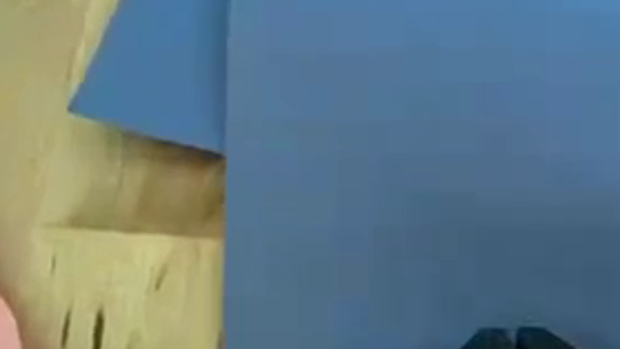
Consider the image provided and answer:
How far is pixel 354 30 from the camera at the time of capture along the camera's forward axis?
0.410 feet

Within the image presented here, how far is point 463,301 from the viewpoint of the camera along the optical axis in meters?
0.106

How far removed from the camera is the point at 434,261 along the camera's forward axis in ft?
0.359

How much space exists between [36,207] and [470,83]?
0.074m

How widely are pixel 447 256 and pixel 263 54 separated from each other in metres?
0.047

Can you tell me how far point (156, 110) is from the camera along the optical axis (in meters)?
0.126

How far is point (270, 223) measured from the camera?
11.7cm

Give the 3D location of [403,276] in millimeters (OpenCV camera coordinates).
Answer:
(14, 16, 110)

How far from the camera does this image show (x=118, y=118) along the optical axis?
12.6cm

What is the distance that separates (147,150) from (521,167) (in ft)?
0.203

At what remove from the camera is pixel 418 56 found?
121 millimetres

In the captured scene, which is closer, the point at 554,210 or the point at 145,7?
the point at 554,210

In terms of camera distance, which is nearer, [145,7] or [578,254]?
[578,254]

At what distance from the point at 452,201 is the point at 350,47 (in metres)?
0.032

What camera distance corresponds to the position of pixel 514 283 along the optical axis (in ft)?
0.347

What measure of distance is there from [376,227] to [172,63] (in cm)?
4.6

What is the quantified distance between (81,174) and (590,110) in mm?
84

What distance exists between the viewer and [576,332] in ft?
0.332

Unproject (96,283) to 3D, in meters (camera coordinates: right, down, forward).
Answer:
(-0.033, 0.017, 0.120)

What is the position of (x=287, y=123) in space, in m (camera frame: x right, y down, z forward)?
(-0.003, -0.008, 0.122)
